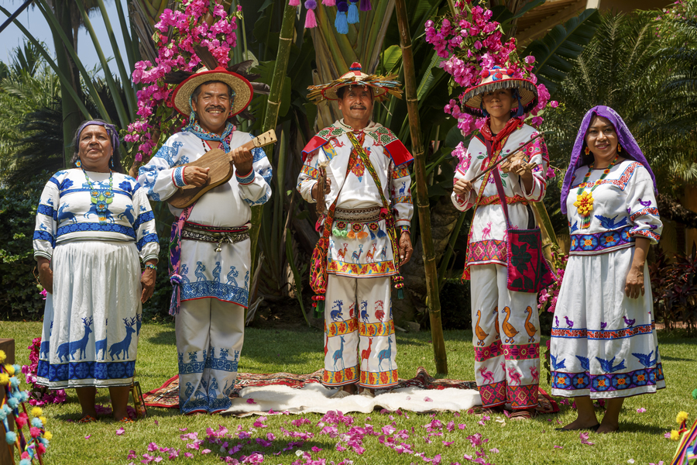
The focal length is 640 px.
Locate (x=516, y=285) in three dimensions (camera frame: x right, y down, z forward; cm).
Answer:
(111, 35, 422)

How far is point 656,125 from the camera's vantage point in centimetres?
1509

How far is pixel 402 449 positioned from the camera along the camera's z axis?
137 inches

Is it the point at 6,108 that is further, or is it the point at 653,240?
the point at 6,108

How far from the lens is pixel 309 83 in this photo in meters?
8.85

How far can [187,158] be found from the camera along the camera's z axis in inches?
177

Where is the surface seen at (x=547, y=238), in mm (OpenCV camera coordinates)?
(1670, 49, 5328)

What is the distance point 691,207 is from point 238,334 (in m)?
19.0

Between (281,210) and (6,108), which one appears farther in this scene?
(6,108)

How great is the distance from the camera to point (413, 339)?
8.48 metres

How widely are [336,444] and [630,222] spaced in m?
2.16

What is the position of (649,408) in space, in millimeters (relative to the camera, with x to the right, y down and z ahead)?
(2126, 1239, 4496)

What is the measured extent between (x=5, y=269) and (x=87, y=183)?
6.89 metres

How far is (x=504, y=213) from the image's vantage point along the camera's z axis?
172 inches

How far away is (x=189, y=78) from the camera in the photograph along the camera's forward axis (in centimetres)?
451

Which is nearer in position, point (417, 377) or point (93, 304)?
point (93, 304)

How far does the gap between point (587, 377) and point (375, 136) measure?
7.70ft

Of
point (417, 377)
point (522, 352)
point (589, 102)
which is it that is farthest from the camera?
point (589, 102)

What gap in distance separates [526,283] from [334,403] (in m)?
1.61

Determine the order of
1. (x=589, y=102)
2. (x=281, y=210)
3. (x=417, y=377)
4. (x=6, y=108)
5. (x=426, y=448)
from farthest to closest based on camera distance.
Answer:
1. (x=6, y=108)
2. (x=589, y=102)
3. (x=281, y=210)
4. (x=417, y=377)
5. (x=426, y=448)

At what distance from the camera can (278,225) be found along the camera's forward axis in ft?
30.9

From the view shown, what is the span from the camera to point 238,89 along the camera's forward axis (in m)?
4.73

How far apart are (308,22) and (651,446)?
337 cm
